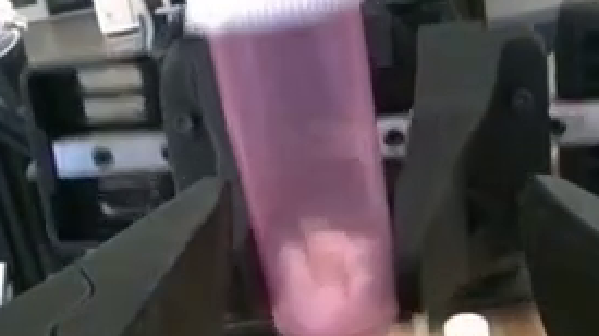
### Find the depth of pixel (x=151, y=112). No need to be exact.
Roughly 19 centimetres.

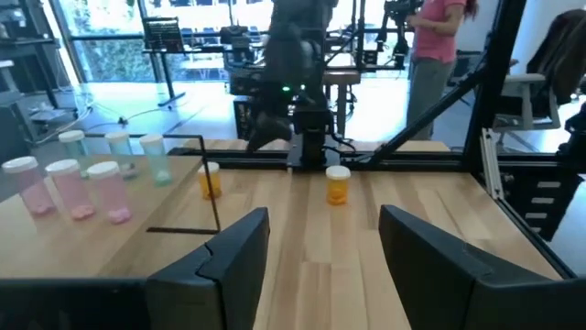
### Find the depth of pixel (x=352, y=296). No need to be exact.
Roughly 39 centimetres.

